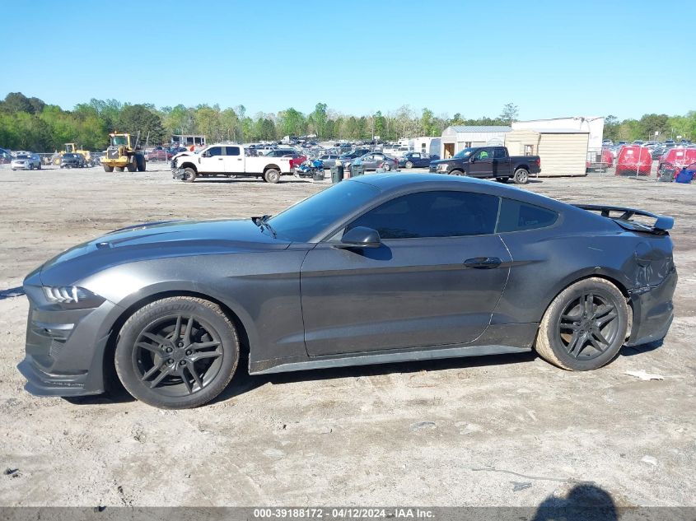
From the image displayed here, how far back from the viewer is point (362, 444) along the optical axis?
3.22 metres

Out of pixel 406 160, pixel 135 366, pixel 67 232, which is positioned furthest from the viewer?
pixel 406 160

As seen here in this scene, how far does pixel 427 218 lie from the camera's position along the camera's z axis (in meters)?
4.03

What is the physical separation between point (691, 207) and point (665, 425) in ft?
52.3

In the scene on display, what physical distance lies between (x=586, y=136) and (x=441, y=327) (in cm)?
3361

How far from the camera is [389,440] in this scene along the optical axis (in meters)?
3.26

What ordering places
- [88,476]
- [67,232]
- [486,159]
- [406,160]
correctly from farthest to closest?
[406,160]
[486,159]
[67,232]
[88,476]

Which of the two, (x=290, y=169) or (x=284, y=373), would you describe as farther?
(x=290, y=169)

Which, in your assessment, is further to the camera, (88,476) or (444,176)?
(444,176)

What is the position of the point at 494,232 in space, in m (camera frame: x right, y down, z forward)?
(1.08, -0.21, 4.13)

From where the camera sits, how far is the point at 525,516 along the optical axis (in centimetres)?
261

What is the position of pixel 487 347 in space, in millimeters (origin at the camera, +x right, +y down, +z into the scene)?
(1020, 640, 4090)

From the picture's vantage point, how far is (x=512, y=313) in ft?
13.4

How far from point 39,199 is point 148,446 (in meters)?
17.6

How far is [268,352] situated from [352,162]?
33854 mm

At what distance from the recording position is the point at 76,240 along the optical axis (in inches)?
388

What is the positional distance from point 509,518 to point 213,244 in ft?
7.85

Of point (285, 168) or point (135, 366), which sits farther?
point (285, 168)

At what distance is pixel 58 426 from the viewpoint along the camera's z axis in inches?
132

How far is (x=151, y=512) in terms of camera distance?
260cm

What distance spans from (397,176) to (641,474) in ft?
8.53

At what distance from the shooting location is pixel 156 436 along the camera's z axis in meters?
3.26

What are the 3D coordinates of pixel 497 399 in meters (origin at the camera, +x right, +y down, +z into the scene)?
(1.02, 0.95, 3.81)
